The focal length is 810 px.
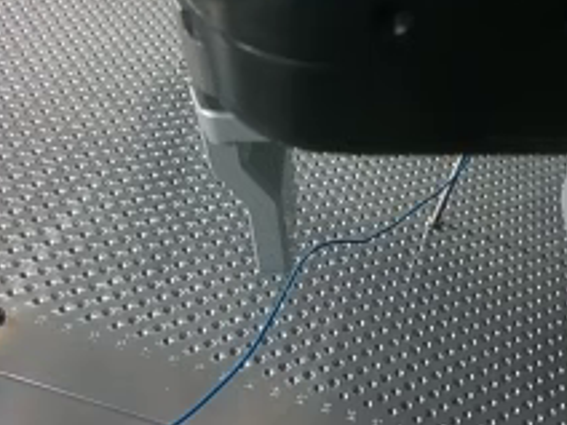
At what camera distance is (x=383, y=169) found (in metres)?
0.856

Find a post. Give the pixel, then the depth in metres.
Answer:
(442,193), 0.787 metres

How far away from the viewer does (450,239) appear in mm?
793

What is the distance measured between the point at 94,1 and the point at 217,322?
1.647ft

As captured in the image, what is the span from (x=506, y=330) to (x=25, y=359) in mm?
398

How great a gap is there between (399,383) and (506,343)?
12.1 centimetres

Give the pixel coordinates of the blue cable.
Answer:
[239,364]

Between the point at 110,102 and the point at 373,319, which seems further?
the point at 110,102

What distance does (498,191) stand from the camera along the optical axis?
2.863 feet

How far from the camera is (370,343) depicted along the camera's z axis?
26.23 inches

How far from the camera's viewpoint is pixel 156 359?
24.03 inches

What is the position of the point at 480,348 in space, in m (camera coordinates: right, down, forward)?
(0.169, 0.118, 0.686)

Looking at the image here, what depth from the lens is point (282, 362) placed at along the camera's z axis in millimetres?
633

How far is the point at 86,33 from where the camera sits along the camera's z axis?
36.51 inches

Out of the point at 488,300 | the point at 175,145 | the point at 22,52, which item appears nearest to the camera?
the point at 488,300

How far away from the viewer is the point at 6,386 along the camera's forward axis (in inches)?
22.42

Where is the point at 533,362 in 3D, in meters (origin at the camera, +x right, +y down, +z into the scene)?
(0.217, 0.131, 0.688)

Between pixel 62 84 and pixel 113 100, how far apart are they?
5.1cm

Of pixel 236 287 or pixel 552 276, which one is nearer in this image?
pixel 236 287
